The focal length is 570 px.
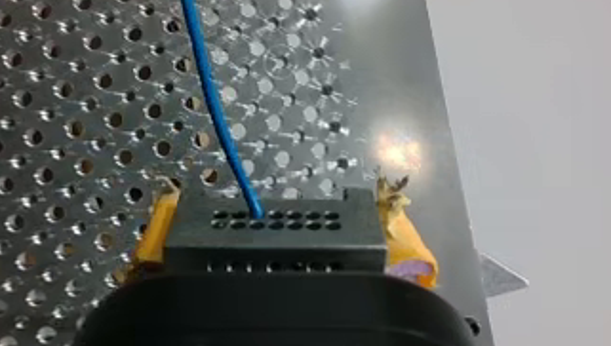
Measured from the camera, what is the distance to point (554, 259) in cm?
35.9

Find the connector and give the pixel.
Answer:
(292,230)

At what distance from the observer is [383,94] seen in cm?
32.5

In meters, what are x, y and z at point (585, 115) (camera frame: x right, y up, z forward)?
(0.168, 0.035, 0.356)

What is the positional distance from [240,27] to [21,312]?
194mm

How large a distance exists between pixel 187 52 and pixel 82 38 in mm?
54

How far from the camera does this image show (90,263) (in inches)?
12.08

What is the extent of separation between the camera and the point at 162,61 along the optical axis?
1.001 feet

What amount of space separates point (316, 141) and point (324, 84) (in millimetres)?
32

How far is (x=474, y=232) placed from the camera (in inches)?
13.71

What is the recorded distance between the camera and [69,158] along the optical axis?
0.986 ft

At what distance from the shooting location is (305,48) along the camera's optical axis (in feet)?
1.039

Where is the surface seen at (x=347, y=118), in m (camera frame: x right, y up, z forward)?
(0.023, 0.030, 0.323)

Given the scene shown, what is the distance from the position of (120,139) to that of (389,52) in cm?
15.5

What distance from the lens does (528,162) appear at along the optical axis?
13.83 inches
